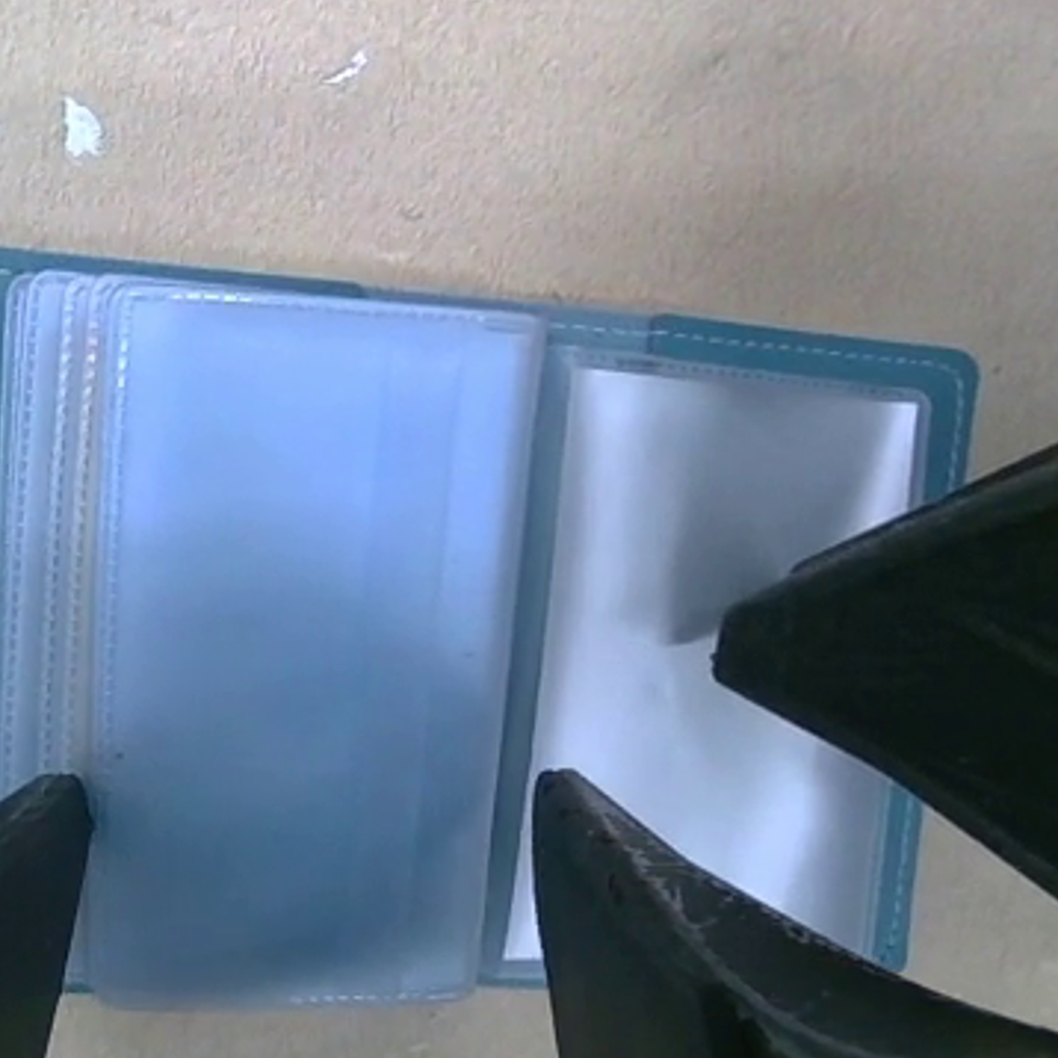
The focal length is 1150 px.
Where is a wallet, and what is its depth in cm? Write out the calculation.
Location: (299, 562)
Endpoints: (374, 1000), (446, 298)
Size in the image = √((446 − 374)² + (1000 − 298)²) = 706 px
Physical size ≈ 9.9 cm
Depth = focal length × physical size ÷ size in the image = 1150 × 9.9 ÷ 706 = 16.1 cm
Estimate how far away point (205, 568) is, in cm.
14.7
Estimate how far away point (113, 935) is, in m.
0.153
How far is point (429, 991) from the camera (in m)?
0.172
